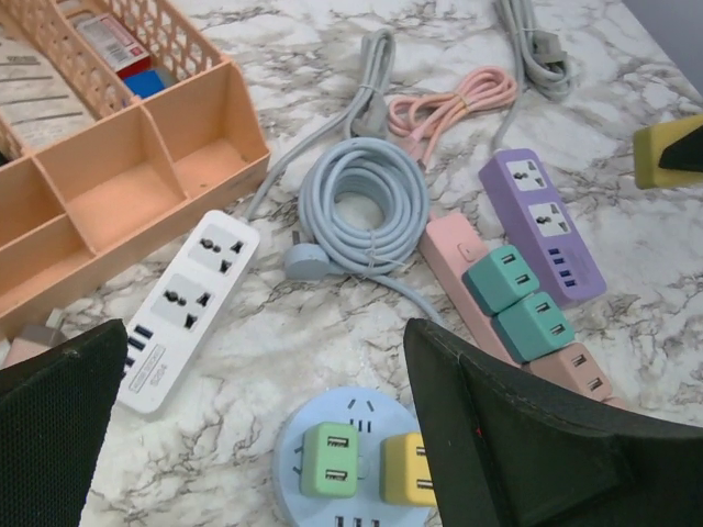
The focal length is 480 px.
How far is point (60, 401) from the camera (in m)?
0.104
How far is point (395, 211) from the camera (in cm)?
39.6
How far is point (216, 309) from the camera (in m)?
0.340
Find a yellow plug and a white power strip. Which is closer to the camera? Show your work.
Yellow plug: at (405, 478), depth ≈ 27.4 cm
White power strip: at (169, 328), depth ≈ 32.8 cm
Compare the depths: 27.4 < 32.8
Closer to the camera: yellow plug
